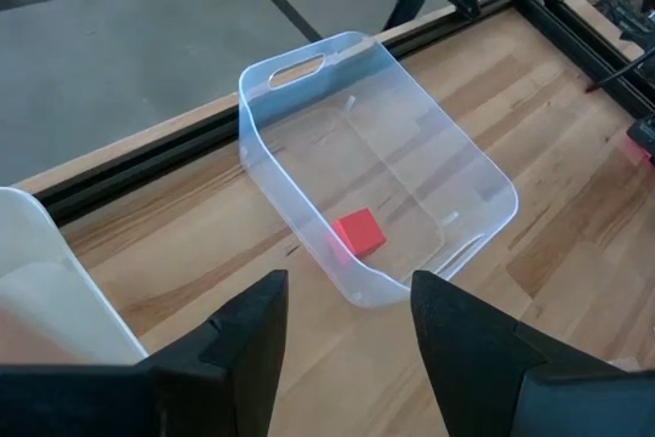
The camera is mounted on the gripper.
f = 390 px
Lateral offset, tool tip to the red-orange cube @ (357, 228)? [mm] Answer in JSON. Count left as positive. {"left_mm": -17}
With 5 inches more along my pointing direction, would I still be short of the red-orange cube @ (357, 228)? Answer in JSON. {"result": true}
